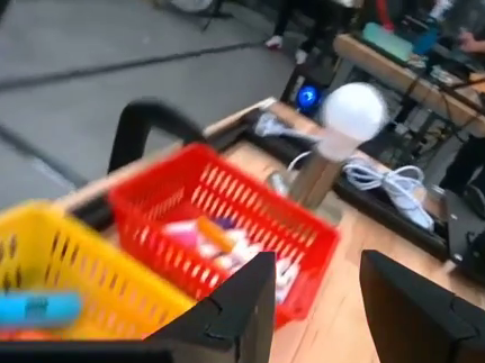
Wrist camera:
Is the cyan marker at 17,306 to the gripper's left or to its right? Reply in plain English. -> From what I can see, left.
what's the forward distance to the white-globed lamp at 352,111 from the fingertips along the tool axis
Reply in plain English. -> Approximately 25.4 cm.
lateral delta fingertips to the white-globed lamp at 352,111
Reply in plain English. -> Just about 4.9 cm right.
How far does the TCP still need to travel forward to reach the level of the cyan marker at 17,306? Reply in plain English. -> About 5.5 cm.
Looking through the wrist camera, do I go up or down to face the white-globed lamp at 352,111 head-on? Reply in plain English. -> Head up to aim at the white-globed lamp at 352,111.
